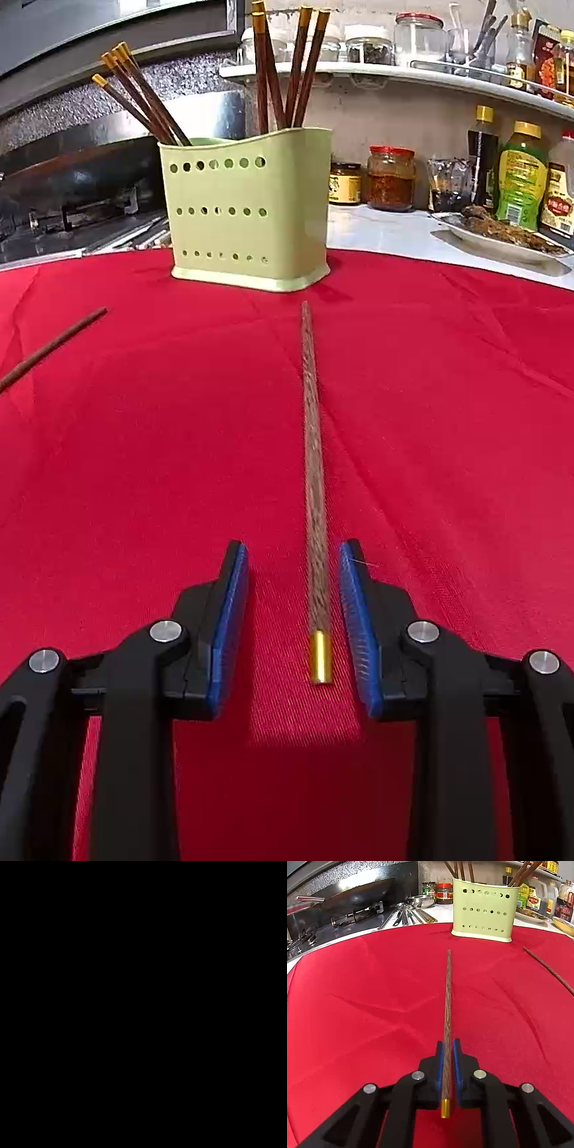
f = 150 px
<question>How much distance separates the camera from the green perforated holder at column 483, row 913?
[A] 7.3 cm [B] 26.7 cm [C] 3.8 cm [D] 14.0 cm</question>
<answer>[B] 26.7 cm</answer>
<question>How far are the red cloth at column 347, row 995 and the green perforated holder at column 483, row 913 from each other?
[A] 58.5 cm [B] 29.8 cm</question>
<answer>[B] 29.8 cm</answer>
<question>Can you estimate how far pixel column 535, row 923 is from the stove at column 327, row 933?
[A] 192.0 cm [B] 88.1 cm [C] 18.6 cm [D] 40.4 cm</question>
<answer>[B] 88.1 cm</answer>
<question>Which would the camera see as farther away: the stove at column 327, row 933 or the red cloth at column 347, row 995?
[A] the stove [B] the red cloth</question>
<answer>[A] the stove</answer>
